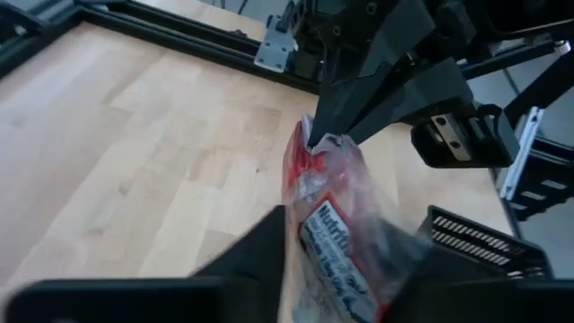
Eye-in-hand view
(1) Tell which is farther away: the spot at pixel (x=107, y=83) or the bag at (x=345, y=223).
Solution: That would be the spot at pixel (x=107, y=83).
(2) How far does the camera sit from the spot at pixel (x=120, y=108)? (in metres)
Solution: About 0.373 metres.
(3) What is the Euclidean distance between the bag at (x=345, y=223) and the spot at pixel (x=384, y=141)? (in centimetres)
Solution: Best guess: 40.9 centimetres.
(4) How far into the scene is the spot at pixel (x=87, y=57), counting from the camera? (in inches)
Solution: Looks like 16.2 inches.
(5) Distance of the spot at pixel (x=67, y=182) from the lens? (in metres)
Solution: It's roughly 0.300 metres from the lens.
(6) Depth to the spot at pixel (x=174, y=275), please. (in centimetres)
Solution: Its depth is about 27.4 centimetres.
